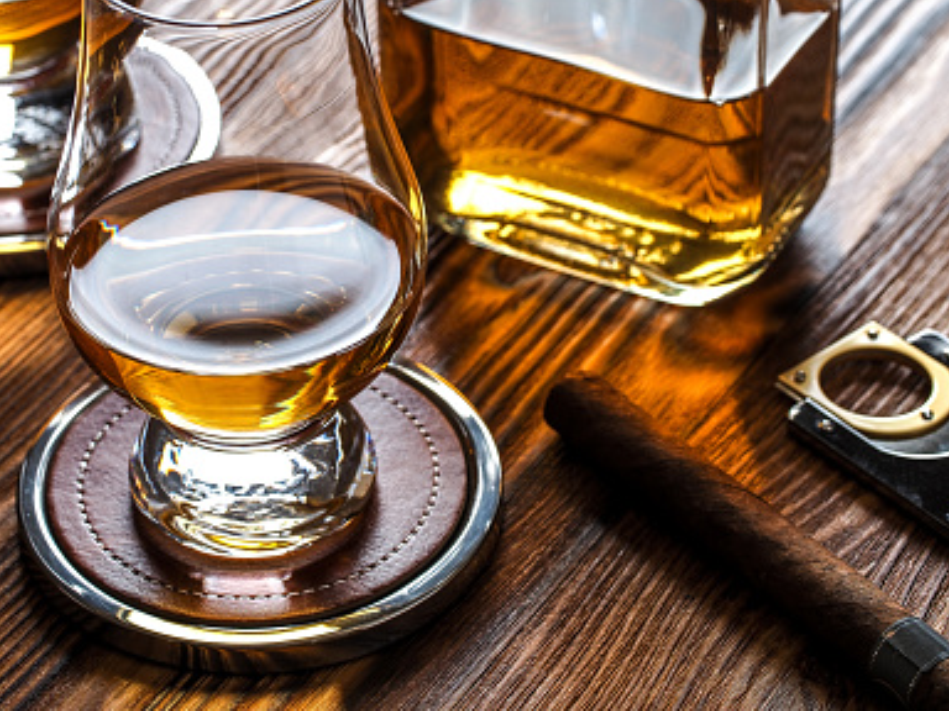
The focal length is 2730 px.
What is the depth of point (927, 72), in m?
0.600
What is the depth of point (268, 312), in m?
0.464
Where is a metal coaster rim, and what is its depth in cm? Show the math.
Pixel: (275, 638)
Endpoints: (58, 593), (493, 539)
Span in the image = sqrt((493 - 58)**2 + (593 - 539)**2) = 438 px
Physical span ~ 7.6 cm
Distance = focal length * physical span / span in the image = 2730 * 7.6 / 438 = 47.4 cm
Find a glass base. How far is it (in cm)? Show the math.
Pixel: (255, 487)
Endpoints: (134, 494), (374, 477)
Span in the image = sqrt((374 - 134)**2 + (494 - 477)**2) = 241 px
Physical span ~ 4.3 cm
Distance = focal length * physical span / span in the image = 2730 * 4.3 / 241 = 48.7 cm
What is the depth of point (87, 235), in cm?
47.3
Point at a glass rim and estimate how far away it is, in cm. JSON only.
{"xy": [238, 20], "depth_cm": 44.1}
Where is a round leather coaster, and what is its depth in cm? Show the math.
Pixel: (258, 586)
Endpoints: (55, 536), (465, 507)
Span in the image = sqrt((465 - 55)**2 + (536 - 507)**2) = 411 px
Physical span ~ 7.3 cm
Distance = focal length * physical span / span in the image = 2730 * 7.3 / 411 = 48.5 cm
